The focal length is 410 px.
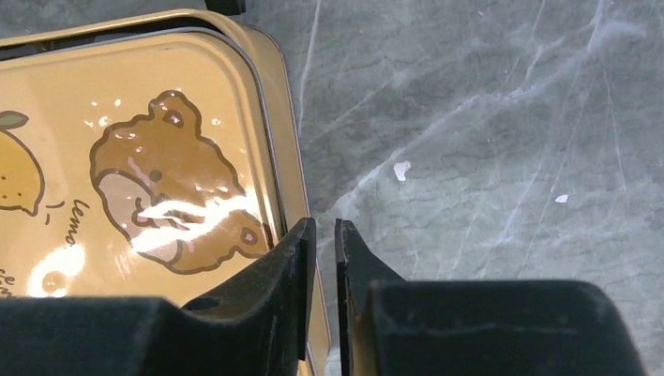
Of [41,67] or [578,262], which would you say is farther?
[578,262]

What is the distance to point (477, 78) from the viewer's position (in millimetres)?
177

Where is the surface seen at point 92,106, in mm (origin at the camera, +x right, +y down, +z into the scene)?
(-73, -25, 124)

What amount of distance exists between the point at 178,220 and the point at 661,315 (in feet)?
0.759

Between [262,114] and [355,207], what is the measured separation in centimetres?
8.5

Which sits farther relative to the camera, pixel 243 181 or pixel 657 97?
pixel 657 97

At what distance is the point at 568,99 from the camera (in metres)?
0.176

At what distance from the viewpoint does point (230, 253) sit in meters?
0.139

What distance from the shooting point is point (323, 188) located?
0.647ft

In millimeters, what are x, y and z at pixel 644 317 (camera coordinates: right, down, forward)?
(157, 65, 201)

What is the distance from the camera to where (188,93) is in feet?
0.394

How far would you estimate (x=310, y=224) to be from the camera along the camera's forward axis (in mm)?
145

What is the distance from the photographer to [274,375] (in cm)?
7.4

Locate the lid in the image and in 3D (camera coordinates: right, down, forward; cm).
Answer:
(124, 159), at (-6.6, -0.9, 13.0)

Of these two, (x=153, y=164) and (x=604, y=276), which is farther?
(x=604, y=276)

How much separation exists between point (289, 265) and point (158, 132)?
60 millimetres

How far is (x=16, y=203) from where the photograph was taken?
13.9 centimetres

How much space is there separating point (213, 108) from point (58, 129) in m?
0.051
